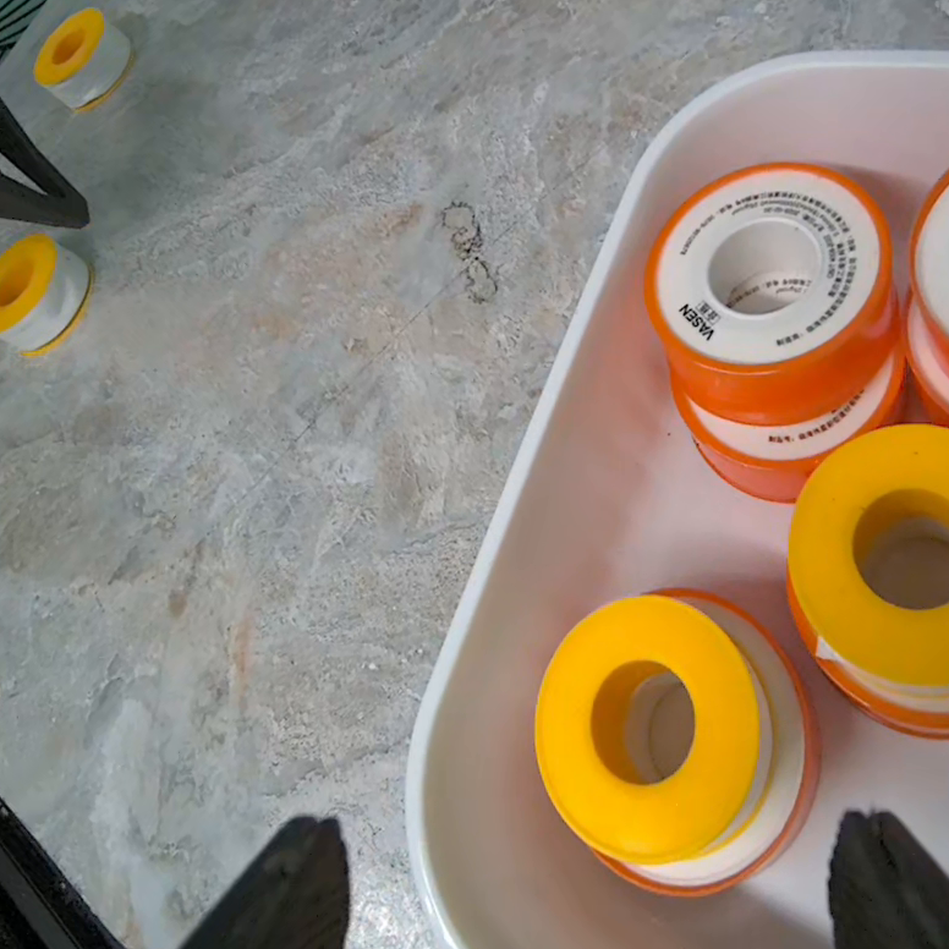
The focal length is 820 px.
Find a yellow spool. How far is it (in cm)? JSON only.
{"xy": [900, 476], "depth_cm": 20.0}
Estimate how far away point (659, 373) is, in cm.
27.0
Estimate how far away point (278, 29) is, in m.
0.47
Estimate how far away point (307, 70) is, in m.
0.45
